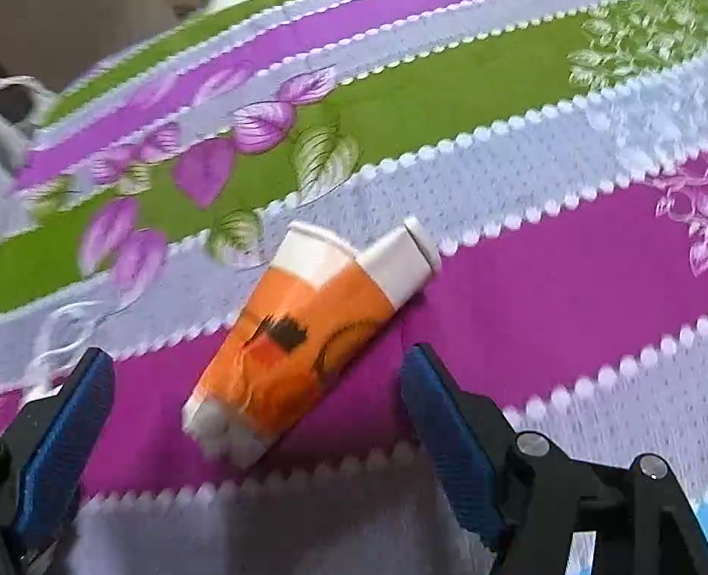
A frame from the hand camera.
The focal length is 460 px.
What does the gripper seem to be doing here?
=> It looks like it's moving in to pick up the crumpled orange and white item.
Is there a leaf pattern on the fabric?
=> Yes, there are leaves printed on it.
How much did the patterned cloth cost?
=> Can't tell the cloth's price from a photo.
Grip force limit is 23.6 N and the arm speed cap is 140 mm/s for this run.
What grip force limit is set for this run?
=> The grip force limit is 23.6 N.
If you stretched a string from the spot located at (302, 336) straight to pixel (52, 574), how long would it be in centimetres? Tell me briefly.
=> Roughly 14.6 cm.
